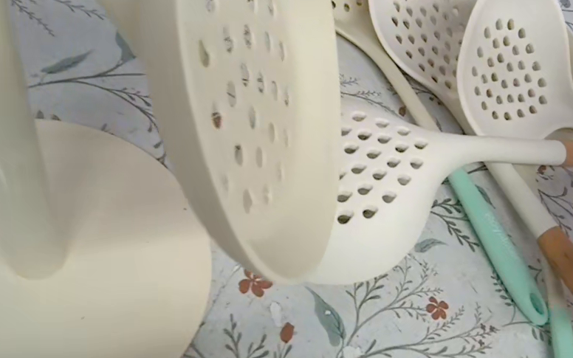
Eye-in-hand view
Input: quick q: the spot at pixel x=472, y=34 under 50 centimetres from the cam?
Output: Yes
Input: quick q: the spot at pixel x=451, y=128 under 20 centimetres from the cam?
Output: No
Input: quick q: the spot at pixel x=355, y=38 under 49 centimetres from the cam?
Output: Yes
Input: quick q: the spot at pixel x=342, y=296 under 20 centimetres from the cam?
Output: No
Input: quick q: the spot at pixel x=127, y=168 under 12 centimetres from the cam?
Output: No
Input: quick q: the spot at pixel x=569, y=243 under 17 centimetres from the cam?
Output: No
